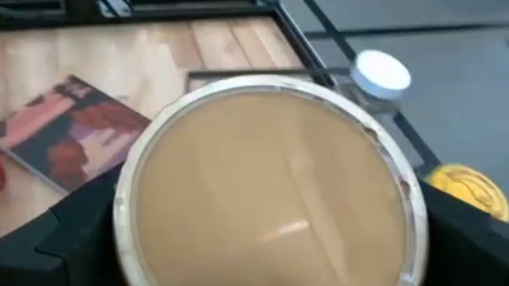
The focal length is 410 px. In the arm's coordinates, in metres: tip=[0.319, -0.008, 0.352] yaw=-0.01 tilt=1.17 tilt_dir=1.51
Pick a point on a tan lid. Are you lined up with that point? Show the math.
Tan lid: at (268, 206)
Going straight down, the gripper lands at: (258, 178)
Error right in the image ≈ -0.004 m
Error up in the image ≈ -0.022 m
Image right, in the arm's axes = (cos(yaw), sin(yaw)) = (cos(-0.01), sin(-0.01)) = (1.000, -0.010)
Image up, in the arm's axes = (-sin(yaw), cos(yaw)) = (0.010, 1.000)
Move = error right × image right + error up × image up = -0.004 × (1.000, -0.010) + (-0.022) × (0.010, 1.000) = (-0.004, -0.022) m
Goal = tip + move = (0.319, -0.008) + (-0.004, -0.022) = (0.315, -0.030) m
Length of the move = √((-0.004)² + (-0.022)²) = 0.022 m
Lined up (within 0.02 m)? 0.022 ≥ 0.02, so no
